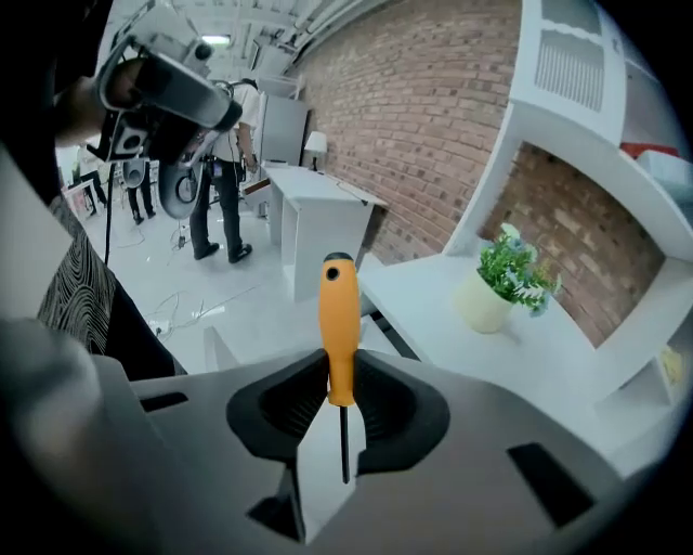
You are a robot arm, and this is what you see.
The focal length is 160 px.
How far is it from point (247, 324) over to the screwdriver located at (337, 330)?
About 1082 millimetres, straight-line.
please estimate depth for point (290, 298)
Estimated at 1187 millimetres.
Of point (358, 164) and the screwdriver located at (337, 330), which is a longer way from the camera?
Point (358, 164) is further away.
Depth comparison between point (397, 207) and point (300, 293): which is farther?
Point (300, 293) is further.
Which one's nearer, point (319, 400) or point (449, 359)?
The closer one is point (319, 400).
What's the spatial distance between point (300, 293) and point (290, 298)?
Estimated: 126 millimetres.
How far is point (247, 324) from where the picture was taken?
Around 943 millimetres.
